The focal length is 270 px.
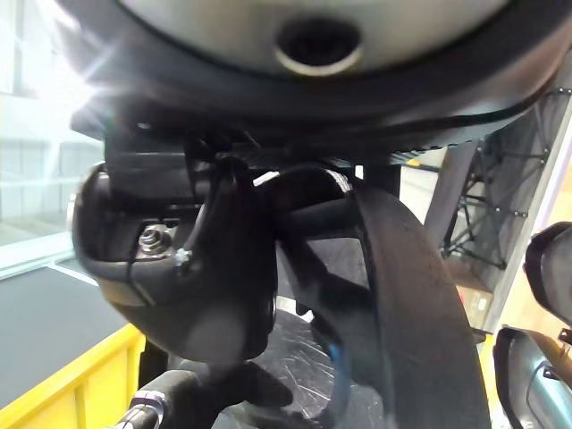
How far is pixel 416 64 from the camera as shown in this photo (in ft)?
0.164

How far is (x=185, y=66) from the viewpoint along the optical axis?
47 mm

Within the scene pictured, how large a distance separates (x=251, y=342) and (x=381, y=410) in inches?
2.12

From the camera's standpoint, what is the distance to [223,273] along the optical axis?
66mm

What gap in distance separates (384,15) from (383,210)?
4.6 cm

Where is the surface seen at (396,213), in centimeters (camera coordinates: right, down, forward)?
(3.0, -0.2, 7.6)

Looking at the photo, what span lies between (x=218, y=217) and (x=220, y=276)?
0.015 metres

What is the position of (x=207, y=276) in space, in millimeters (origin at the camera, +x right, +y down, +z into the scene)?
(-19, 13, 62)

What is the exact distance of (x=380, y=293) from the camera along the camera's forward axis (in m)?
0.064

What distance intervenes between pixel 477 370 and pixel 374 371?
0.075 ft

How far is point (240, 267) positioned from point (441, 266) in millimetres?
53

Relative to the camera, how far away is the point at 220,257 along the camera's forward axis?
2.52 inches

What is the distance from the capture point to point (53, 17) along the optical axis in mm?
45

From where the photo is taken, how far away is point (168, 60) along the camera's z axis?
0.152 feet

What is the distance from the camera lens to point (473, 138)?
0.210 ft

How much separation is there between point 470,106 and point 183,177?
61 mm

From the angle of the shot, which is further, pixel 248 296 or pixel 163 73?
pixel 248 296

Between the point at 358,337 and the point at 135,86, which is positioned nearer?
the point at 135,86

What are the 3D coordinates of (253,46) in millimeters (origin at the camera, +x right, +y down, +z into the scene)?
(-6, -28, 44)

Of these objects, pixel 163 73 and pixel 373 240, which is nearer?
pixel 163 73

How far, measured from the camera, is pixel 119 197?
0.062 meters
